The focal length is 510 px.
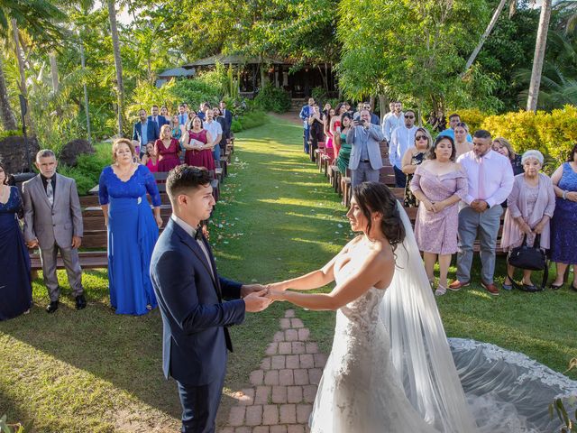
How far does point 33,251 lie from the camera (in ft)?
24.1

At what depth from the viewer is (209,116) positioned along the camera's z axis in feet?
44.5

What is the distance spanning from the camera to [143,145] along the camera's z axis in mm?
13070

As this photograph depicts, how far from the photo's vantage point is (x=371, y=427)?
332cm

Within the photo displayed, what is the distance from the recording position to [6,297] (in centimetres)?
604

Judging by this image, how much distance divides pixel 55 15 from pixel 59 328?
465 inches

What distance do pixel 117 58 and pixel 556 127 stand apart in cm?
1643

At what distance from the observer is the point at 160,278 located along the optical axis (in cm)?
280

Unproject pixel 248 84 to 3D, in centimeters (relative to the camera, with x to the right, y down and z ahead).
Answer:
(-310, -1022, 3969)

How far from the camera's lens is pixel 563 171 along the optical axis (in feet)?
22.2

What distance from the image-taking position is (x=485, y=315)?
238 inches

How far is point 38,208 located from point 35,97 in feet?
58.4

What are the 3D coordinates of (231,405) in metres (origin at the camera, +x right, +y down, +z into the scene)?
(-0.48, 1.59, 4.32)

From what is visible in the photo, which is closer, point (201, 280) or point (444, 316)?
point (201, 280)

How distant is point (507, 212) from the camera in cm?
694

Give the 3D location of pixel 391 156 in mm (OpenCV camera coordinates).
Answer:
(2108, -1224, 10477)

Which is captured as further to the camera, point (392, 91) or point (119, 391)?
point (392, 91)

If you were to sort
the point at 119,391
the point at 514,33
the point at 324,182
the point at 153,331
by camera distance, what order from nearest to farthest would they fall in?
the point at 119,391, the point at 153,331, the point at 324,182, the point at 514,33

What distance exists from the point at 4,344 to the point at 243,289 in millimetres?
3582

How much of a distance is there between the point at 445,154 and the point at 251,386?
12.1ft

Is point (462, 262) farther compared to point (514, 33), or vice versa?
point (514, 33)

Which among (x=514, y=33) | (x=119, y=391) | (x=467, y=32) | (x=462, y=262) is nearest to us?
(x=119, y=391)

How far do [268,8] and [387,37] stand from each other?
689 inches
